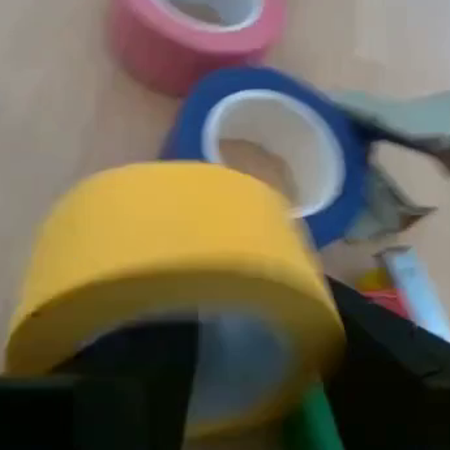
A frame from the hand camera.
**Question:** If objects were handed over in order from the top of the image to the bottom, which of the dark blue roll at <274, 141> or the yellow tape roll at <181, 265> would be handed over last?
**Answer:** the yellow tape roll

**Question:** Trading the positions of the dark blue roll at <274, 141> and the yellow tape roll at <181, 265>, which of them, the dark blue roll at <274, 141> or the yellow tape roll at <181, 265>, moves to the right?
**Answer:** the yellow tape roll

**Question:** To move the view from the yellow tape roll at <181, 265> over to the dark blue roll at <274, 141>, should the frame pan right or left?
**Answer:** right

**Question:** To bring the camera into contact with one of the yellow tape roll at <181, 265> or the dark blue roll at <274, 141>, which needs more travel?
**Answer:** the dark blue roll

